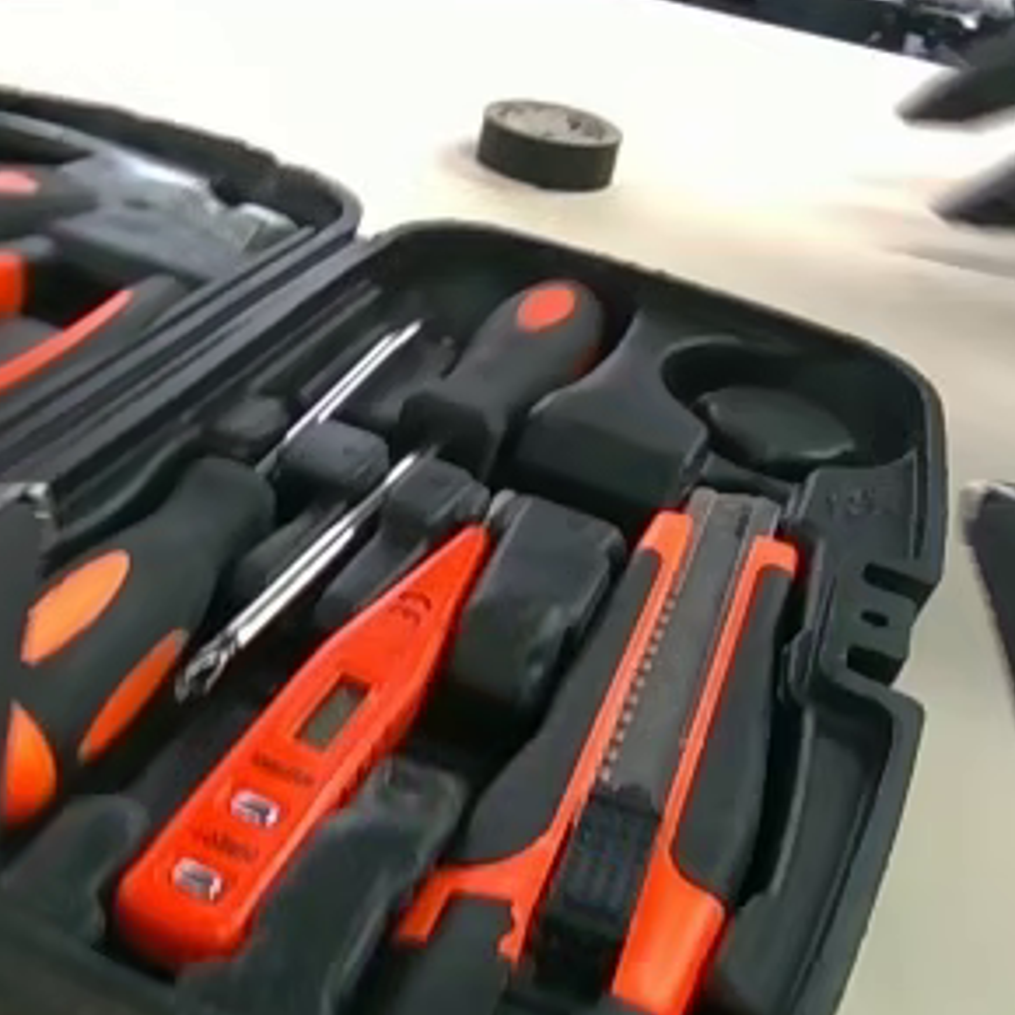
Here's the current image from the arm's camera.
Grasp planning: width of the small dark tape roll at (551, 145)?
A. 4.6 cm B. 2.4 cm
A
